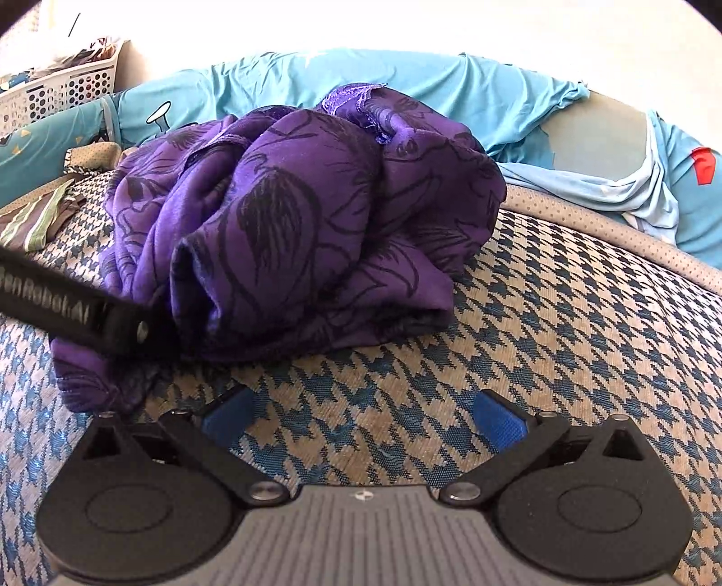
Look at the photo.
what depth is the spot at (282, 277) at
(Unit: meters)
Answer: 0.126 m
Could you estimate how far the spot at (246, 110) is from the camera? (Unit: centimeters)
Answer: 41.2 cm
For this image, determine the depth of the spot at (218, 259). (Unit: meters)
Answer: 0.110 m
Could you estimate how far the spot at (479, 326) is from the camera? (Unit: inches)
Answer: 7.3 in
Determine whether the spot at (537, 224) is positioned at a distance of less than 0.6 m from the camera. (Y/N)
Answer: Y
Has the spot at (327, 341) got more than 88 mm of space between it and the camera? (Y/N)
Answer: Y
